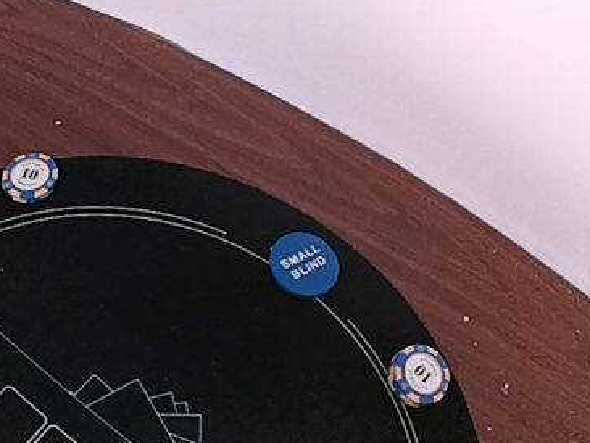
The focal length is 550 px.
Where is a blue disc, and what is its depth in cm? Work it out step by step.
Location: (303, 263)
Endpoints: (278, 240), (330, 291)
Size in the image = √((330 - 278)² + (291 - 240)²) = 73 px
Actual size ≈ 4.9 cm
Distance = focal length × actual size / size in the image = 550 × 4.9 / 73 = 36.9 cm
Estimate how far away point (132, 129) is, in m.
0.402
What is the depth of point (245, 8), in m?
0.400
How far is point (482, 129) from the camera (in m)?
0.368
